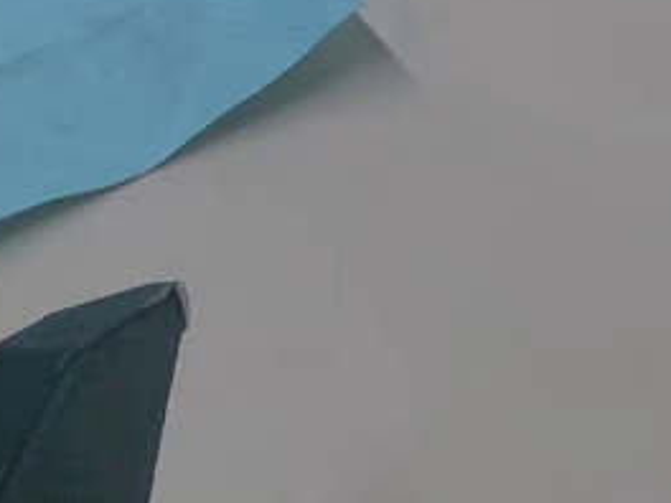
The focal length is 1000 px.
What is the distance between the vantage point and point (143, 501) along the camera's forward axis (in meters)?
0.093

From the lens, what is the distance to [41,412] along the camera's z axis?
0.235 feet

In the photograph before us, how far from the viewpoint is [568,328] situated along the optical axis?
0.198 meters

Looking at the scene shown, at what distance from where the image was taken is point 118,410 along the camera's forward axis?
0.086 meters

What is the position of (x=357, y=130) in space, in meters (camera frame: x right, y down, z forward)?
(0.005, -0.028, 0.229)

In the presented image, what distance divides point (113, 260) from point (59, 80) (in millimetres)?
52

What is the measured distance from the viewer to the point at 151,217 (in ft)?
0.731

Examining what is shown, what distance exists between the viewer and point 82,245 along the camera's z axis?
8.67 inches

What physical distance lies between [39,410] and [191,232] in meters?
0.148

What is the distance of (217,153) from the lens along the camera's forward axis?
0.752 ft

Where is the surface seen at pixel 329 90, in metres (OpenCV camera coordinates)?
(-0.001, -0.038, 0.236)

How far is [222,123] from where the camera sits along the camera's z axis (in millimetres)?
233

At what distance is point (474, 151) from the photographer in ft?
0.737

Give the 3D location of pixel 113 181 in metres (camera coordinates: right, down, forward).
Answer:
(-0.049, -0.016, 0.227)
